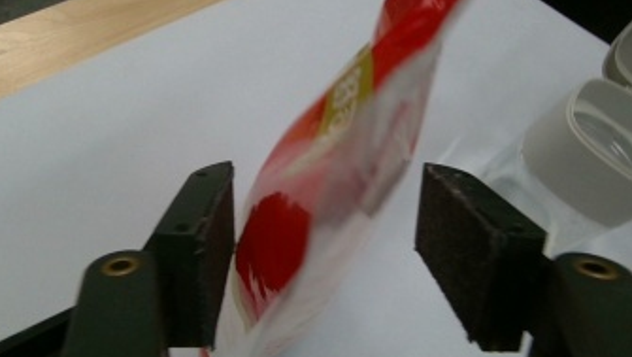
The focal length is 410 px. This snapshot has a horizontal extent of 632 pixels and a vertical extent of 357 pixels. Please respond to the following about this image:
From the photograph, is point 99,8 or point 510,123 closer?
point 99,8

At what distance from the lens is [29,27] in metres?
0.31

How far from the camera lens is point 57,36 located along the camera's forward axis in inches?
12.33

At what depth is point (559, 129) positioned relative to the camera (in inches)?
9.22

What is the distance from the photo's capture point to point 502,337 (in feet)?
0.27

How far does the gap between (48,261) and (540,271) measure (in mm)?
226

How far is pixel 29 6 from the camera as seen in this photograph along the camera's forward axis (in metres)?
1.10

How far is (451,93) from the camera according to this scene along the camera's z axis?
15.04 inches

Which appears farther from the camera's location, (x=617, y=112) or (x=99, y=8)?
(x=99, y=8)

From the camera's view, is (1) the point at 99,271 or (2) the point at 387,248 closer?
(1) the point at 99,271

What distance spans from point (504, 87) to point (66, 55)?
390mm

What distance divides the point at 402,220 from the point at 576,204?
0.329 feet

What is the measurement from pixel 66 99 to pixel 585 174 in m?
0.32

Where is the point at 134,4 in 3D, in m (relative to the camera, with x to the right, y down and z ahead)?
(-0.163, -0.156, 0.357)

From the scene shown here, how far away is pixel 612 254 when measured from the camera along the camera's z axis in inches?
13.09

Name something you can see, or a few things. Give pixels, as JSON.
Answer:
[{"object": "pouch", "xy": [331, 161]}]

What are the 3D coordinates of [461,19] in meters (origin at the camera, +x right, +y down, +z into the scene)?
(0.154, -0.170, 0.453)

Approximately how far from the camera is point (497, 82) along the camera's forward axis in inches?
16.19
